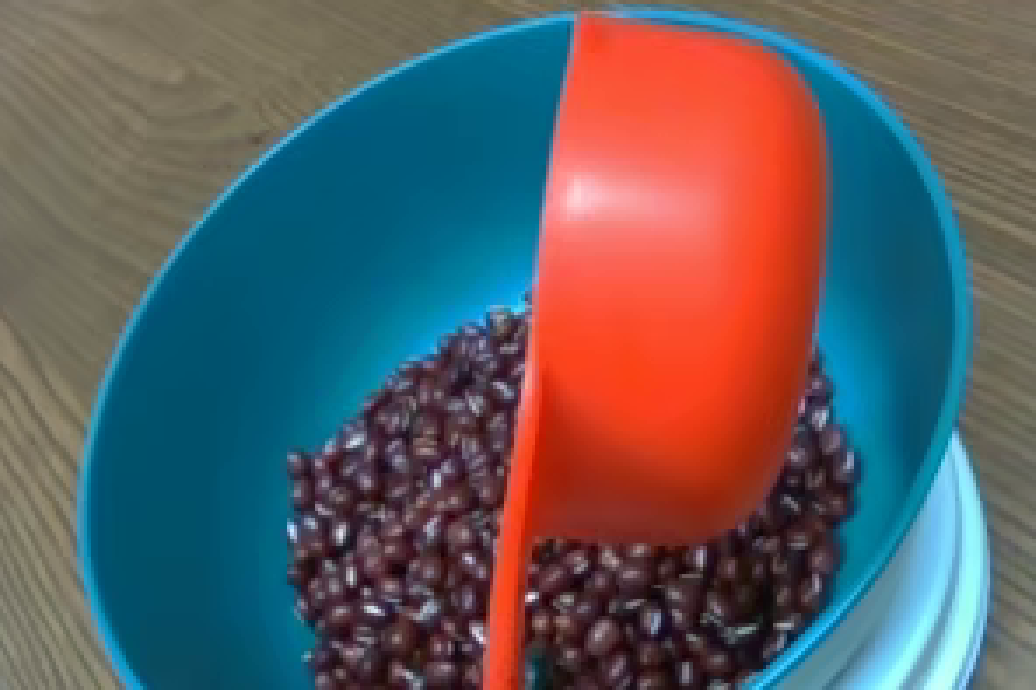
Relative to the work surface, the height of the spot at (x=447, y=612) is 2.3 inches.
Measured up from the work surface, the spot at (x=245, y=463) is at 2.7 inches.
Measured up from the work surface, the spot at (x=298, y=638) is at 2.3 inches.
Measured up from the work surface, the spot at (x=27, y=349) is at 0.0 inches.
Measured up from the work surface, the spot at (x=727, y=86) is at 6.7 inches.
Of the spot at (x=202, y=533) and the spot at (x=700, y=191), the spot at (x=700, y=191) is higher.
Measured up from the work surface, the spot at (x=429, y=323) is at 2.0 inches.
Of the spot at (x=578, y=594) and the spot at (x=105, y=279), the spot at (x=578, y=594) is higher.
